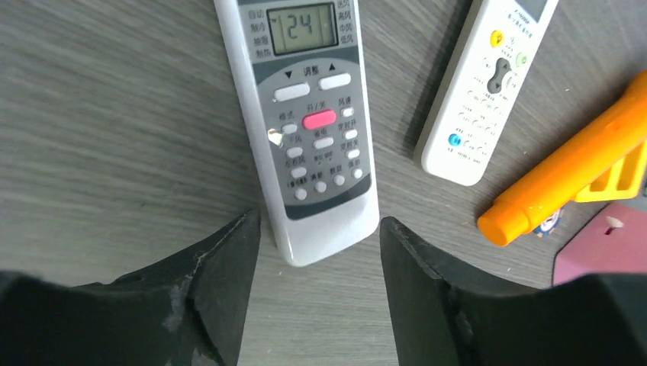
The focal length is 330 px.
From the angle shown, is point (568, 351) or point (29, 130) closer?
point (568, 351)

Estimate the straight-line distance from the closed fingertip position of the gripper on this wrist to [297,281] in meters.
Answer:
0.046

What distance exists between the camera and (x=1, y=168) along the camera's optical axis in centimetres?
10.5

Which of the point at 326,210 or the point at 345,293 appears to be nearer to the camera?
the point at 326,210

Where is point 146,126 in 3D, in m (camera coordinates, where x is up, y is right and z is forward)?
(0.021, -0.066, 0.121)

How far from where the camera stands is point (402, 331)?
0.340ft

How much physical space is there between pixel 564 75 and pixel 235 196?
25.1 cm

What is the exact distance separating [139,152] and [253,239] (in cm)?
5.4

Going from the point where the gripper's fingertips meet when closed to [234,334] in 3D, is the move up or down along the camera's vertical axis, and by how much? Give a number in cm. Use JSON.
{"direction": "down", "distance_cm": 3.3}

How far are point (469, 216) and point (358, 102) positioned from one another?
0.141m

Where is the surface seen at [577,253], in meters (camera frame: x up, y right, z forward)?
(-0.068, 0.246, 0.318)

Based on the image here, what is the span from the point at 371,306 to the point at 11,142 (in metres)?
0.193

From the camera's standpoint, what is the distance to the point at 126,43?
0.110m

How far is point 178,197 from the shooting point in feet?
0.440

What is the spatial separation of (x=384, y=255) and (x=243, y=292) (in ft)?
0.186

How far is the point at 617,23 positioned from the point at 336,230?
282 millimetres

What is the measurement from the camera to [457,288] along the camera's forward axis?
6.7 centimetres

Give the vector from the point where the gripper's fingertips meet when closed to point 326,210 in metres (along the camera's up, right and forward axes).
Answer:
(0.005, 0.004, 0.002)

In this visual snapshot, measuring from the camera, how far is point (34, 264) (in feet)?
0.383

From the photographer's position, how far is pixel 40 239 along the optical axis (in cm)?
11.5

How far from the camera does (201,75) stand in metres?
0.124

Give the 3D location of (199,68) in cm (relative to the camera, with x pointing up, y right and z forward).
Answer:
(4.4, -4.7, 12.3)

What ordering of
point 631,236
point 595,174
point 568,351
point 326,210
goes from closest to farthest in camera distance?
point 568,351
point 326,210
point 595,174
point 631,236

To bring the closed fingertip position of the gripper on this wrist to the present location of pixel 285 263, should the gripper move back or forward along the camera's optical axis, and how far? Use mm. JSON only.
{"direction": "forward", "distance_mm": 20}

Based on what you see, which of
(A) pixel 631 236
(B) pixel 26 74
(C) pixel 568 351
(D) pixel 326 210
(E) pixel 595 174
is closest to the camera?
(C) pixel 568 351

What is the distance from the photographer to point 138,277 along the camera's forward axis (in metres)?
0.075

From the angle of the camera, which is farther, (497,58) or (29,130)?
(497,58)
